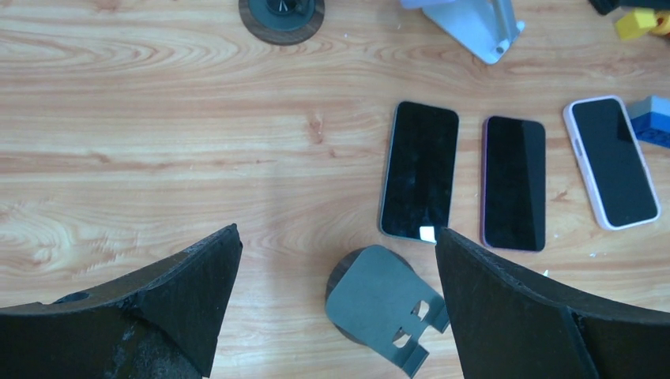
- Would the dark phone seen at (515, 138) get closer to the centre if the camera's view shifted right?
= yes
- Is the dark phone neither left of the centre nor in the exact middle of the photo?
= yes
